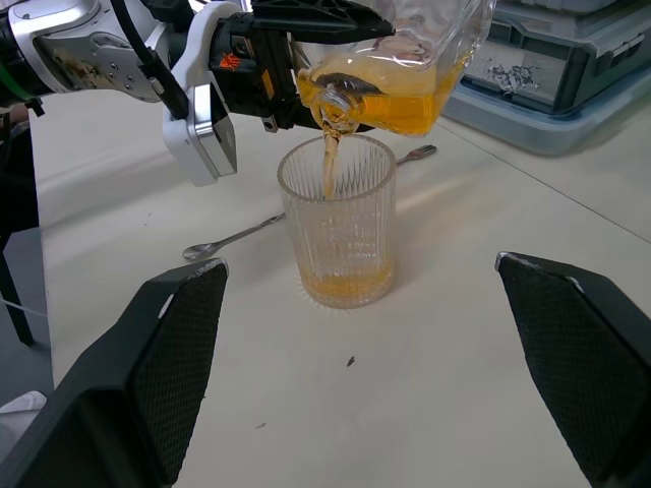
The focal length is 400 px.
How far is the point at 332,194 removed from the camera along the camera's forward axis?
0.889 feet

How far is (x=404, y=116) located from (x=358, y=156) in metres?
0.044

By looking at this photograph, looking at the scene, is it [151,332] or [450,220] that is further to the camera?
[450,220]

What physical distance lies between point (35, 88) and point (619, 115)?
516 mm

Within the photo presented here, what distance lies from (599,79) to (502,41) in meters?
0.090

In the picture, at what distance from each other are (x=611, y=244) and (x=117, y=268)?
1.227 ft

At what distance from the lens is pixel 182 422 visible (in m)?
0.073

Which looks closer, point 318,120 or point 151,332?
point 151,332

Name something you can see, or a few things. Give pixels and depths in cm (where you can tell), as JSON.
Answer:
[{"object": "square bottle", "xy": [391, 72], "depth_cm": 20.0}, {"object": "long spoon", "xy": [268, 225], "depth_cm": 33.7}, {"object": "glass", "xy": [339, 226]}]

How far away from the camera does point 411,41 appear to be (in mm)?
199

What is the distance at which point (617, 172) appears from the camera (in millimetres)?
338

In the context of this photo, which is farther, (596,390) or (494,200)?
(494,200)

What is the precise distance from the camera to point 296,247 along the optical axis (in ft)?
0.842

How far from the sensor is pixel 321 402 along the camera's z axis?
227 millimetres

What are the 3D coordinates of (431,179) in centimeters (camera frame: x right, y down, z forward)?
(9.7, -5.5, 36.3)

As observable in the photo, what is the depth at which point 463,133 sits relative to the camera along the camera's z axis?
1.334 feet

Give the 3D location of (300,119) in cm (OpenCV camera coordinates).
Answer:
(-1.6, -7.8, 25.8)

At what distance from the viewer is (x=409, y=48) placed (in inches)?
7.83
